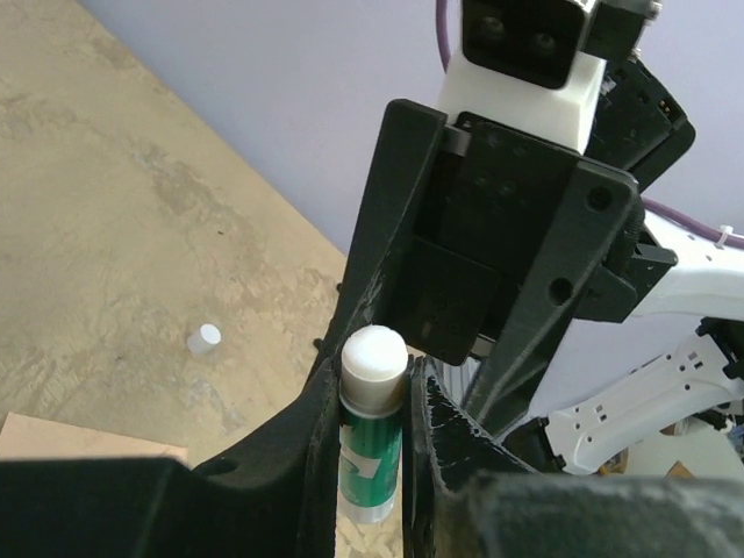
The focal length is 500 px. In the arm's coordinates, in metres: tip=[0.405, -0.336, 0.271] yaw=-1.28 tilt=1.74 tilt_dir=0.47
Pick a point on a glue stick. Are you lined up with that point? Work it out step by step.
Glue stick: at (372, 355)
Spot straight below the gripper: below the picture
Error right in the picture ≈ -0.014 m
Error up in the picture ≈ -0.016 m, ignoring height (the point only appears above the landing spot because of the viewpoint)
Picture right, in the arm's axes = (cos(yaw), sin(yaw)) = (cos(-1.28), sin(-1.28)) = (0.287, -0.958)
Picture up, in the arm's axes = (-sin(yaw), cos(yaw)) = (0.958, 0.287)
Move = error right * picture right + error up * picture up = -0.014 * (0.287, -0.958) + (-0.016) * (0.958, 0.287) = (-0.019, 0.009) m
Goal = tip + move = (0.405, -0.336) + (-0.019, 0.009) = (0.386, -0.327) m
Distance to move = sqrt((-0.019)^2 + 0.009^2) = 0.021 m
Lined up (within 0.02 m)? 0.021 >= 0.02, so no
